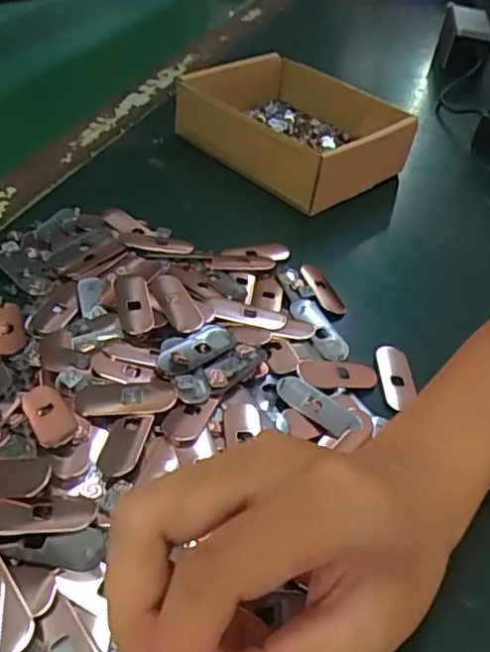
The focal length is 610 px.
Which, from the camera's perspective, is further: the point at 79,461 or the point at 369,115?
the point at 369,115

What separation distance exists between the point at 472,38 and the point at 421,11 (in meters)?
0.39

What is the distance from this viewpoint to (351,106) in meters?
0.57

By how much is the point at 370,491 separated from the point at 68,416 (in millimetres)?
168

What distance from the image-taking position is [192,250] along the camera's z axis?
0.41 m

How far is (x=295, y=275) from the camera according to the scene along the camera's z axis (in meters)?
0.42

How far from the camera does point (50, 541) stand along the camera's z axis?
0.24m

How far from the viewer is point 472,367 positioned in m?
0.28

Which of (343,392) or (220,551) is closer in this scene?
(220,551)

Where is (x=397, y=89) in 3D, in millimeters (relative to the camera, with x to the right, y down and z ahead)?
(307, -477, 1239)

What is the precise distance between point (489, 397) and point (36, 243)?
0.954 feet

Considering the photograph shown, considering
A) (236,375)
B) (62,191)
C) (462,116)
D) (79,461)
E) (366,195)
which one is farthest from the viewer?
(462,116)

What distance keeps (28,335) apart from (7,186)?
17.2cm

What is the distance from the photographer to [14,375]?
0.32 meters

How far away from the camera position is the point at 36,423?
11.27 inches

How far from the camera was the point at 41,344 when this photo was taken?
32.9 cm

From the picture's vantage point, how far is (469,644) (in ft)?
0.81

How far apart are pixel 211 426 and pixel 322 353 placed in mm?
98

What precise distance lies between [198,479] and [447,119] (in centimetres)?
58.9

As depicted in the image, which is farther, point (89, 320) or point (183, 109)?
point (183, 109)

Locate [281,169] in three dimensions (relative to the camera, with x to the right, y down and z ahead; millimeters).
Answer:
(28, -121, 476)

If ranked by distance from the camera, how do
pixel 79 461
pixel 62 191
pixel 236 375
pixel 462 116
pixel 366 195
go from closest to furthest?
pixel 79 461 → pixel 236 375 → pixel 62 191 → pixel 366 195 → pixel 462 116

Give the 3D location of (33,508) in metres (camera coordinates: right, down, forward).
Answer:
(-0.088, 0.076, 0.252)
